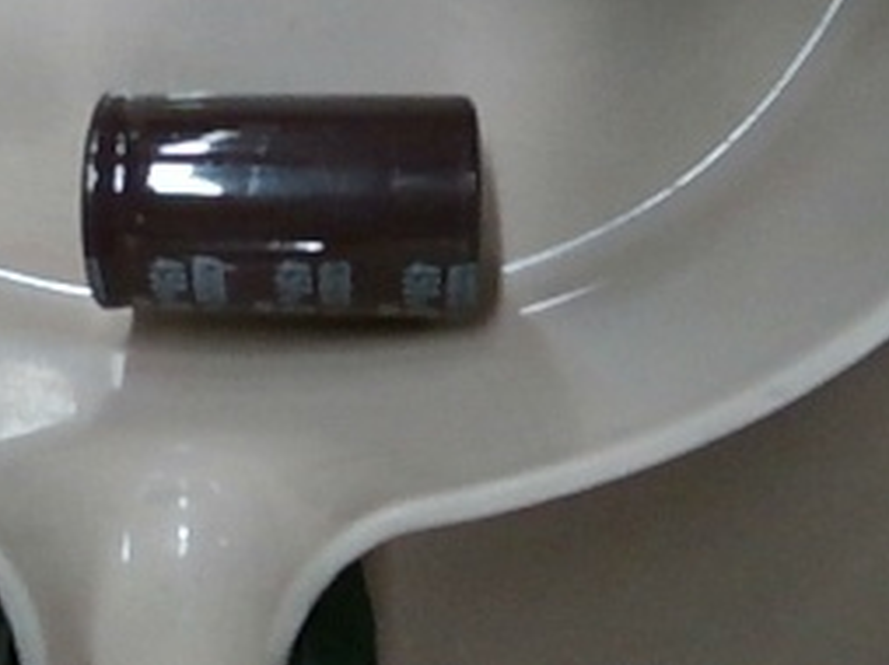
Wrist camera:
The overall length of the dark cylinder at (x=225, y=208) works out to 5.1 cm.
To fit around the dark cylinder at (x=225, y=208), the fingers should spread 2.9 cm.
